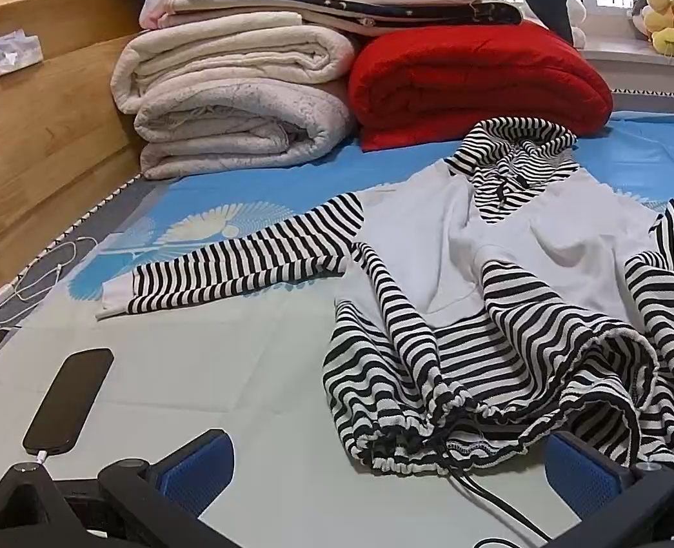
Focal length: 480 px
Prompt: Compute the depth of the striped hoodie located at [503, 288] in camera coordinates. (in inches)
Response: 17.5 in

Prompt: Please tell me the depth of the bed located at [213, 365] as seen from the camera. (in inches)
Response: 19.6 in

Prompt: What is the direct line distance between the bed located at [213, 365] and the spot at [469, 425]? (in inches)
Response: 11.1 in

